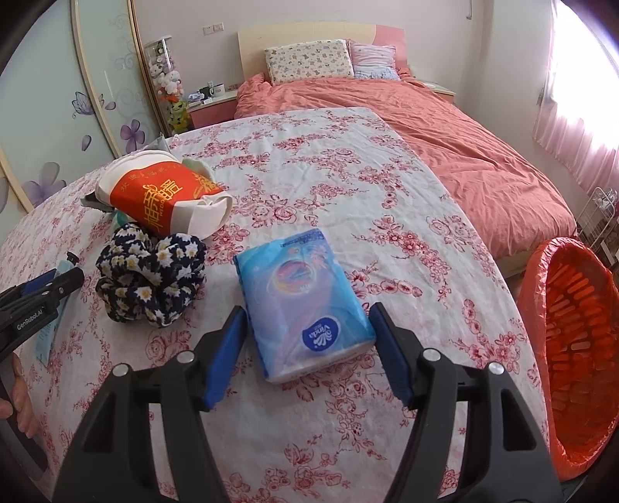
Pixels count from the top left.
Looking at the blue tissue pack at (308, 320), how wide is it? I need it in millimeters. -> 51 millimeters.
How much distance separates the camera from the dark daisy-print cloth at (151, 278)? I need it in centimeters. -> 10 centimeters.
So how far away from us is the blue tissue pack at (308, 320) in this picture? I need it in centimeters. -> 10 centimeters.
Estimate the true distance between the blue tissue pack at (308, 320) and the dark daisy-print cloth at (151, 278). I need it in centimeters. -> 8 centimeters.
